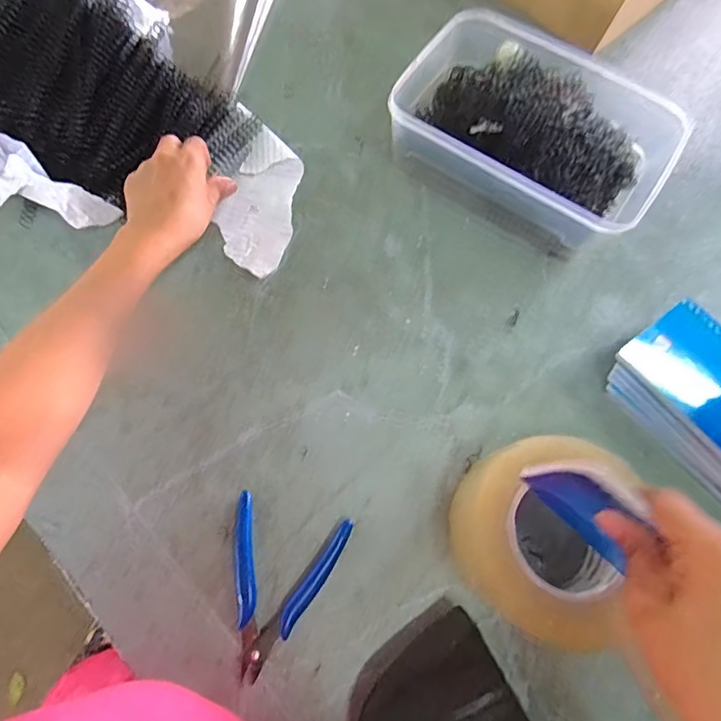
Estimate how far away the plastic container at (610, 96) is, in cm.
46.8
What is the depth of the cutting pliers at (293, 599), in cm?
35.9
